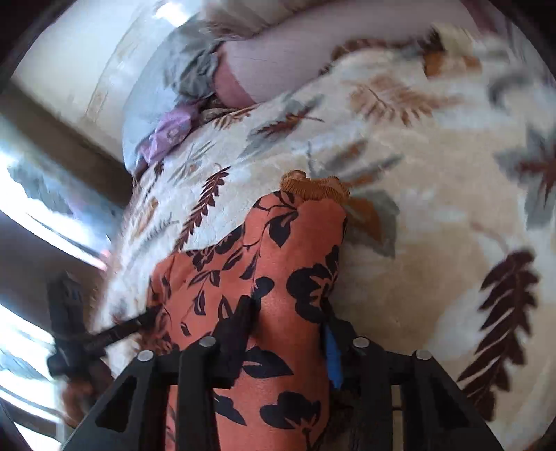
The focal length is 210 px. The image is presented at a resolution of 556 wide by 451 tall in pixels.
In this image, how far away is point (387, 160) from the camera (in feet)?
0.57

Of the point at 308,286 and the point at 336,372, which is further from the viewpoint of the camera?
the point at 308,286

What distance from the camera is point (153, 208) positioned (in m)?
0.45

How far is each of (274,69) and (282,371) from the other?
0.53 meters

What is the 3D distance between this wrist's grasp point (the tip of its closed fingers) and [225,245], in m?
0.07

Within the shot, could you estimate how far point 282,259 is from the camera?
114mm

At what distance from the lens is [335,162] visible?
0.679 feet

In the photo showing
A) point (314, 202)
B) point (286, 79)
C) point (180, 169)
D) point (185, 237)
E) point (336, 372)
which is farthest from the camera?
point (180, 169)

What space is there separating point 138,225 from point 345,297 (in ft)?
1.84

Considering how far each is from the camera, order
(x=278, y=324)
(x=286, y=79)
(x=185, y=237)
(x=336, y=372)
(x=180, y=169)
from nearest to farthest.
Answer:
(x=336, y=372) < (x=278, y=324) < (x=185, y=237) < (x=286, y=79) < (x=180, y=169)

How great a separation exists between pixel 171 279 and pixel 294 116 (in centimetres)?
28.9

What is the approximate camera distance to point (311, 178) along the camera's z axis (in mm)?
215

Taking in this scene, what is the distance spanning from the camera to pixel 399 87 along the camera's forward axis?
20.2 centimetres

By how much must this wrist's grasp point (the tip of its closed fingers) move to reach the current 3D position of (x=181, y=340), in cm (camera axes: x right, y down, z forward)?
(-8.0, 3.9, 1.3)

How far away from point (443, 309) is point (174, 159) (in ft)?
2.09

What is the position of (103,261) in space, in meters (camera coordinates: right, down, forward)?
(-0.916, 0.088, 0.813)

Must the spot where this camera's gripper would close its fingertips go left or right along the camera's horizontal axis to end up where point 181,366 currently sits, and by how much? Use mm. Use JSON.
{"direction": "left", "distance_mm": 37}

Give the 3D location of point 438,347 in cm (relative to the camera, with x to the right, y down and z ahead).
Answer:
(9.7, 6.4, 9.4)

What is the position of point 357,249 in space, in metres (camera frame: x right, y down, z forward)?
(0.058, 0.004, 0.156)

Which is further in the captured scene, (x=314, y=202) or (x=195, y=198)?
(x=195, y=198)

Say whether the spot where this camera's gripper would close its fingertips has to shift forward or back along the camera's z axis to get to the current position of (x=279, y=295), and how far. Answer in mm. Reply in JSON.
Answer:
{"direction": "back", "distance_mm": 24}

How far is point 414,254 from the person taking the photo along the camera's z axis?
13.0cm

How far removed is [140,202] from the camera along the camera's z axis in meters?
0.56

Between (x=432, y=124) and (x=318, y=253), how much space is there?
194 millimetres

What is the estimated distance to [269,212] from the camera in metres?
0.14

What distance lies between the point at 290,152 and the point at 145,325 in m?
0.27

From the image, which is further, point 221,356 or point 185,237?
point 185,237
